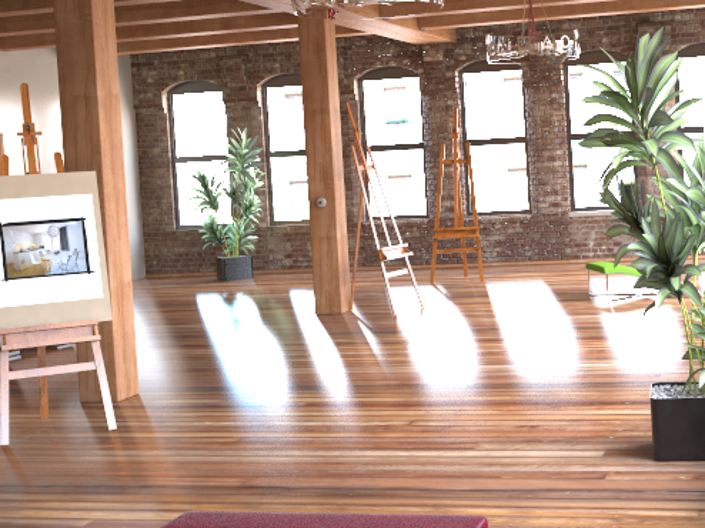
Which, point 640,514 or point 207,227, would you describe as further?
point 207,227

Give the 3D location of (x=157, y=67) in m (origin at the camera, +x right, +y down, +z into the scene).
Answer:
(-2.82, -2.87, 18.67)

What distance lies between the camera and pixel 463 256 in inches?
623

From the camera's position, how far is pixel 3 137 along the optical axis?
15.9 metres

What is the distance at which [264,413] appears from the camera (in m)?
8.02

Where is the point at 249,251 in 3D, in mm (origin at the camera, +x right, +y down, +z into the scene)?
(-1477, -183, 18502)

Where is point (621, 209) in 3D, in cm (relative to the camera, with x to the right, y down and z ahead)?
(133, -27, 614)

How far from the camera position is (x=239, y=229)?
1852 centimetres

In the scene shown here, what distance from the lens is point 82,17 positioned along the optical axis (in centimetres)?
860

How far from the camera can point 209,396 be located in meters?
8.78

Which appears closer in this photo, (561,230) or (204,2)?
(204,2)

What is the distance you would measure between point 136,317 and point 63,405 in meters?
5.09

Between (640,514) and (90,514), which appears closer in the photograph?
(640,514)

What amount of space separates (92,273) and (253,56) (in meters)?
10.6

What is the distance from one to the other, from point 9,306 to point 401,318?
16.7 feet

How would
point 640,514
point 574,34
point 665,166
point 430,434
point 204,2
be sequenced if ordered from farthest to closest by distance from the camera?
point 204,2 > point 574,34 > point 430,434 > point 665,166 > point 640,514

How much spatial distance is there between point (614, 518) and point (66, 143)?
16.4ft

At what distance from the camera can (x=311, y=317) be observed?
12.8 meters

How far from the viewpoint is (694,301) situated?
5.81 metres

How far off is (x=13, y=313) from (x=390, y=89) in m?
10.6

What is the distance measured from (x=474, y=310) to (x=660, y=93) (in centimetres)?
659

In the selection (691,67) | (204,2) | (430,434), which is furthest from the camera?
(691,67)

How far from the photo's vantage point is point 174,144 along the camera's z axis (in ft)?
62.1
